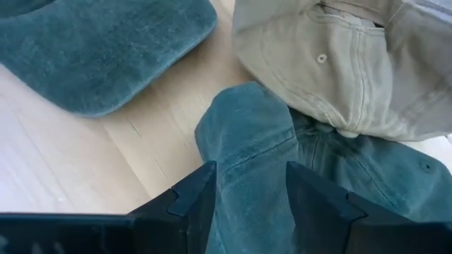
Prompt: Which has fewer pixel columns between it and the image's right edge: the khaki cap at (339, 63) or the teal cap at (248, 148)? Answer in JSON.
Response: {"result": "the khaki cap"}

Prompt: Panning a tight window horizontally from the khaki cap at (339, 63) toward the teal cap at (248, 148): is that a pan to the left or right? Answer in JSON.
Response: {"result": "left"}

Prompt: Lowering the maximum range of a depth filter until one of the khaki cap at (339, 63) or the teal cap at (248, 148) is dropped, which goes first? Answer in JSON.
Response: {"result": "the khaki cap"}

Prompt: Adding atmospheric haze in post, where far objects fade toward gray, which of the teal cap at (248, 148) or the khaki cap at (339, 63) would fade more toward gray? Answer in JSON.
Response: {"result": "the khaki cap"}

